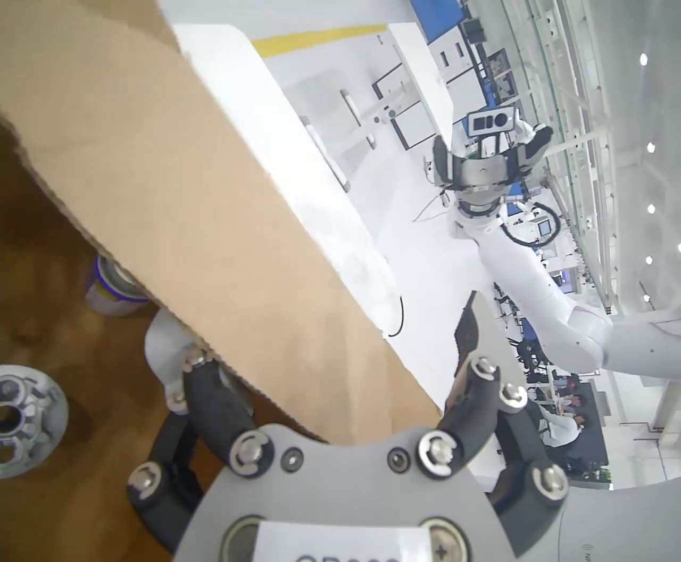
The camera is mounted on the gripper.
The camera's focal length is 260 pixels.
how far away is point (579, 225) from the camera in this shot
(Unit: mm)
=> 4784 millimeters.
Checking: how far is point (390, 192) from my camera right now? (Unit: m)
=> 2.282 meters.
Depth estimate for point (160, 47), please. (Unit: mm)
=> 115 millimeters.
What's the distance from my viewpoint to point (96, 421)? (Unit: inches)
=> 6.9 inches.
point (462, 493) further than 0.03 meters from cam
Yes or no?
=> Yes.
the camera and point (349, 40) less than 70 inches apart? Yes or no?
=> No.
